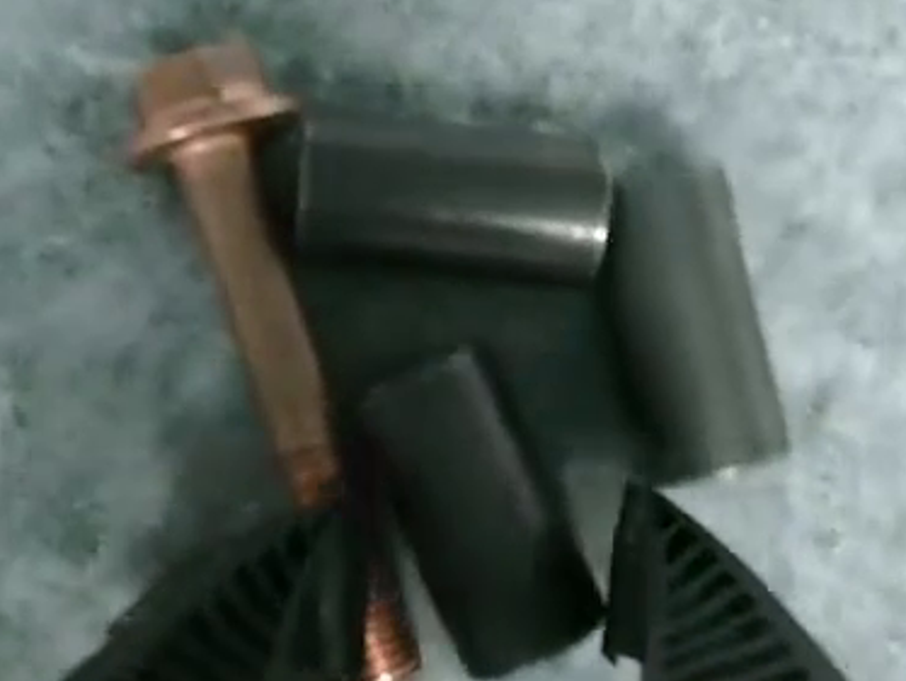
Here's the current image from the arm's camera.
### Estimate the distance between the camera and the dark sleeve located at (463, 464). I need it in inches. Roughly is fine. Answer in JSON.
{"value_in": 5}

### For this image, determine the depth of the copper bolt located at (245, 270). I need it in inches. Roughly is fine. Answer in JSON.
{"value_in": 5}

